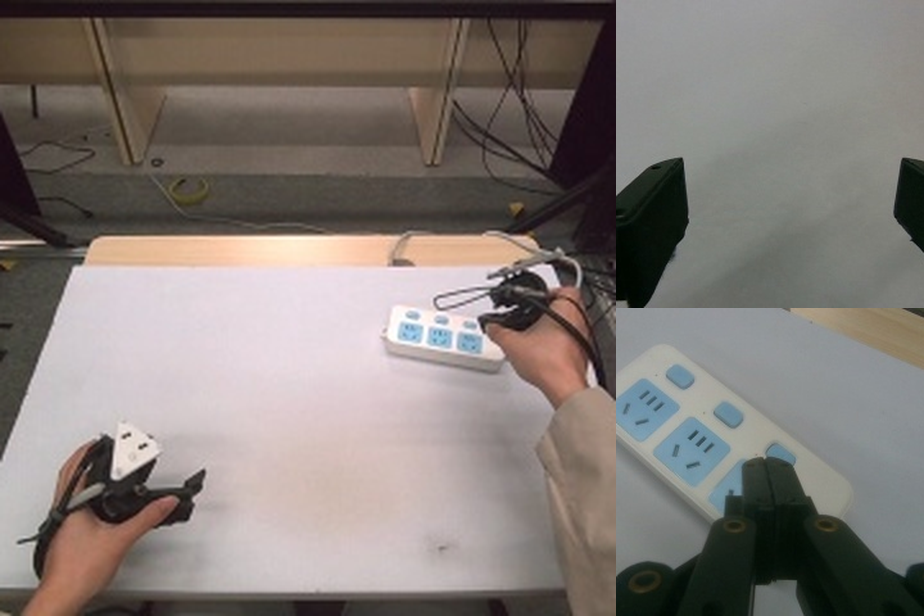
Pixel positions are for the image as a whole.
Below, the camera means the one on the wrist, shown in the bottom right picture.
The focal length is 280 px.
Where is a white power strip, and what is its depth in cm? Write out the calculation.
Location: (679, 436)
Endpoints: (683, 498), (754, 408)
Apparent size = sqrt((754 - 683)^2 + (498 - 408)^2) = 115 px
True size: about 7.2 cm
Distance = focal length * true size / apparent size = 280 * 7.2 / 115 = 17.5 cm
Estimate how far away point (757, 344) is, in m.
0.237
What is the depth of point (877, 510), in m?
0.195
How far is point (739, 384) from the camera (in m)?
0.221
